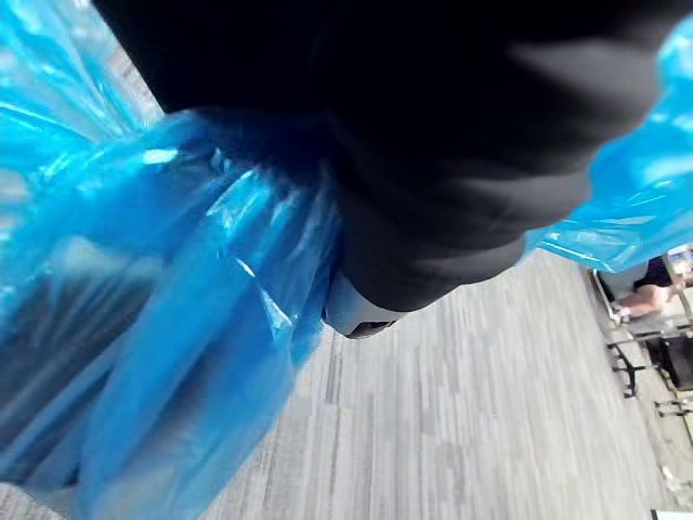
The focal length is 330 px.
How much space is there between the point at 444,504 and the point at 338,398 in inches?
19.78

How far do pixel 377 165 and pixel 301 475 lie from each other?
2.666 feet

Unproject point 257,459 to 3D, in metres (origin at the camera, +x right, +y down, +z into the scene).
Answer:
(-0.195, 0.381, 0.661)

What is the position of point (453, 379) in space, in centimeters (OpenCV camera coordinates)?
(36.7, 40.4, 121.3)

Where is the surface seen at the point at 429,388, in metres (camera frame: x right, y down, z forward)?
(0.253, 0.396, 1.103)

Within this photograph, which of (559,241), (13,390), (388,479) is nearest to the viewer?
(13,390)

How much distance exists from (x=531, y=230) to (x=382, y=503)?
972mm

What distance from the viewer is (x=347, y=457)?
0.807 meters

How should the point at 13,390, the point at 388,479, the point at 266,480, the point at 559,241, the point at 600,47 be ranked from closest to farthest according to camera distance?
1. the point at 600,47
2. the point at 13,390
3. the point at 559,241
4. the point at 266,480
5. the point at 388,479

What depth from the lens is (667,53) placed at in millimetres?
80

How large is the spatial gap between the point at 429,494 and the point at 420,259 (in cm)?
111.1

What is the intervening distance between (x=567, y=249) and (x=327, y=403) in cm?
78.7

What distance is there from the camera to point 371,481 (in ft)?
2.732

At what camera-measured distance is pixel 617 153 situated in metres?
0.090

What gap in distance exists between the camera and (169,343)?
0.079 metres

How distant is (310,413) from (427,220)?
0.802 metres

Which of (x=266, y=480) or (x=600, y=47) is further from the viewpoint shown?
(x=266, y=480)

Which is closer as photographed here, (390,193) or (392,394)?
(390,193)

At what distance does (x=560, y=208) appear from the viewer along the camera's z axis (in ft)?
0.205

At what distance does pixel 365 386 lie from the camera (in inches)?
36.10

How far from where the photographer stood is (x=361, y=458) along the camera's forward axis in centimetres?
83.4

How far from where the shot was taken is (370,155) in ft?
0.194

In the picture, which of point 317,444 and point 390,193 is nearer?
point 390,193
